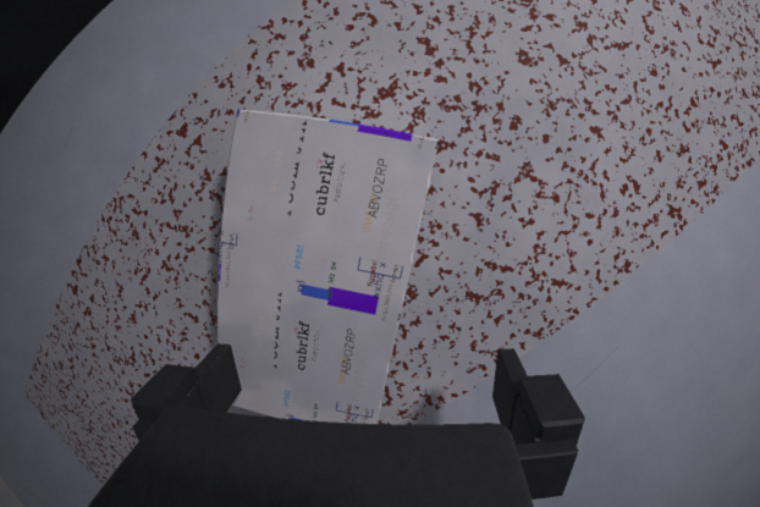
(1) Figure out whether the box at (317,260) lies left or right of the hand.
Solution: Left
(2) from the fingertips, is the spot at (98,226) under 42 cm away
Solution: Yes
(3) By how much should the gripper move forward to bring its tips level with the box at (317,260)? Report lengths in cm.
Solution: 0.6 cm
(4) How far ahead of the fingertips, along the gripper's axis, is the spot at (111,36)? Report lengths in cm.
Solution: 4.1 cm
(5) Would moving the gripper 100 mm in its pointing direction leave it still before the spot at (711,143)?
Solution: No
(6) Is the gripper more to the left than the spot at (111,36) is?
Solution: No
